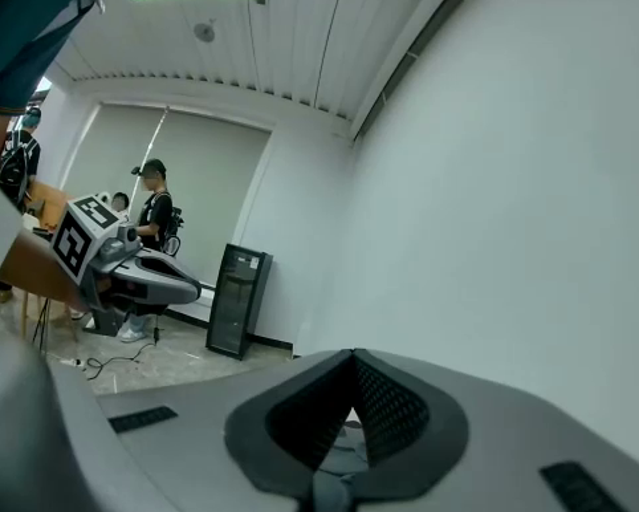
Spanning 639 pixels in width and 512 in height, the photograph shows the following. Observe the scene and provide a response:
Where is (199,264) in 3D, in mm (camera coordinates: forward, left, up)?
(2251, 1413, -97)

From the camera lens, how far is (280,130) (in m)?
2.191

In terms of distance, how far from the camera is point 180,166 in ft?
7.349

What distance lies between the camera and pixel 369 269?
1.022 metres

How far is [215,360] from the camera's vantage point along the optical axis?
1566mm

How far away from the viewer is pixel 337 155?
2.198m

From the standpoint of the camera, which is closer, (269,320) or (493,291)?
(493,291)

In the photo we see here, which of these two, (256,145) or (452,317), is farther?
(256,145)

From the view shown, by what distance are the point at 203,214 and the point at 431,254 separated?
2.472 m

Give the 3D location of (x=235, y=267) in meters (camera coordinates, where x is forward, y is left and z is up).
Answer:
(1.767, 0.752, -0.098)

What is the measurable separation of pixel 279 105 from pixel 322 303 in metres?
2.318

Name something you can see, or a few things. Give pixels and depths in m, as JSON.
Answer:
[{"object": "black cabinet", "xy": [239, 297], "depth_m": 1.763}]

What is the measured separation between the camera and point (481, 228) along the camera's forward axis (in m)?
0.366

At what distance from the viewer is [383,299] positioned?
79.5cm

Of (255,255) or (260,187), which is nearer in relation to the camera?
(255,255)

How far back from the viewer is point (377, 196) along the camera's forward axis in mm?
1154

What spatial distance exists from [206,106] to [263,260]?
85.90 inches

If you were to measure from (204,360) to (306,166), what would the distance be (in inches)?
84.64
